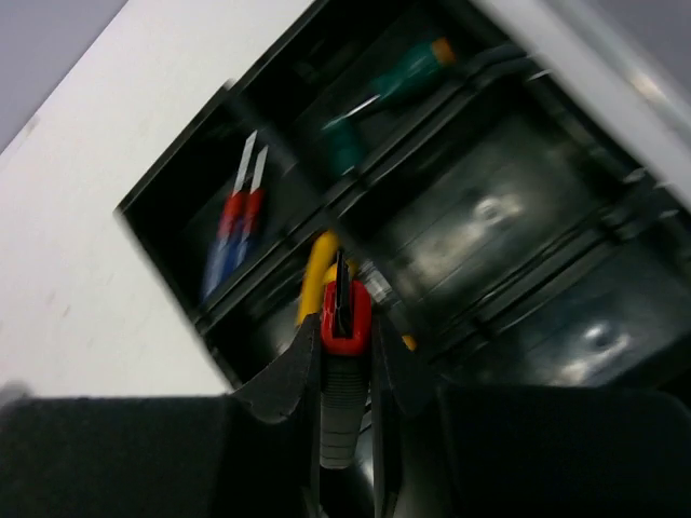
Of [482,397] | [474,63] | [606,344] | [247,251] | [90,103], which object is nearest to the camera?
[482,397]

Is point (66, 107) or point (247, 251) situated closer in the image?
point (247, 251)

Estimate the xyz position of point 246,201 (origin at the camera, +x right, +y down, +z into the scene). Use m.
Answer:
(-0.090, -0.053, 0.368)

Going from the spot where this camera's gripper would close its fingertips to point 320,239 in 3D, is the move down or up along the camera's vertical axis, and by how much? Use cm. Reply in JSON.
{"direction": "up", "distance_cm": 3.9}

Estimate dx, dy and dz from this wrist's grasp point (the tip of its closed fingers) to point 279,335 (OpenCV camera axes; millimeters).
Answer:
(-61, 41, 227)

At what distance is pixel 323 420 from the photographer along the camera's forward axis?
12.8 centimetres

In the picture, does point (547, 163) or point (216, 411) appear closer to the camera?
point (216, 411)

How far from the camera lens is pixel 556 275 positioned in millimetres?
244

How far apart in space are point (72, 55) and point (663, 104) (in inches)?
21.98

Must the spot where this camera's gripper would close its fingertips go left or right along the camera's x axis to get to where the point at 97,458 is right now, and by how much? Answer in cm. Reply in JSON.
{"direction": "left", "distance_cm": 1.7}

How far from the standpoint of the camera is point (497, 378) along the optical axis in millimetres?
323

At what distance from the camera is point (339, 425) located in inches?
5.12

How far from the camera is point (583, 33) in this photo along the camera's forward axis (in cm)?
31.2

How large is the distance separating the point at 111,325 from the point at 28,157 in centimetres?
22.1

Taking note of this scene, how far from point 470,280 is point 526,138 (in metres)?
0.115

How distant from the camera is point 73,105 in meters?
0.455

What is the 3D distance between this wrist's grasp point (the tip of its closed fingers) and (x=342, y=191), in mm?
149

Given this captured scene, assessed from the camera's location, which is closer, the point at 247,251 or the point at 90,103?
the point at 247,251

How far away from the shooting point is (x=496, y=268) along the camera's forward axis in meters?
0.325

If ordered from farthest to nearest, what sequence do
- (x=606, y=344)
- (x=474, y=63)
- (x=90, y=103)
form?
(x=90, y=103)
(x=606, y=344)
(x=474, y=63)

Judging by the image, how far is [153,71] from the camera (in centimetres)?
42.5

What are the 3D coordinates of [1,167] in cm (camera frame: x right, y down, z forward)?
(-40.5, -10.9, 48.7)

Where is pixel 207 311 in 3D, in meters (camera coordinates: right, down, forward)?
(-0.104, 0.036, 0.308)

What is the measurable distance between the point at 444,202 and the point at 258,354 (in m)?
0.208

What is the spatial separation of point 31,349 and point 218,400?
1.840 ft

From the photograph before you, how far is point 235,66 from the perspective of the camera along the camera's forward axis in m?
0.397

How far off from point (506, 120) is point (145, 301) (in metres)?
0.372
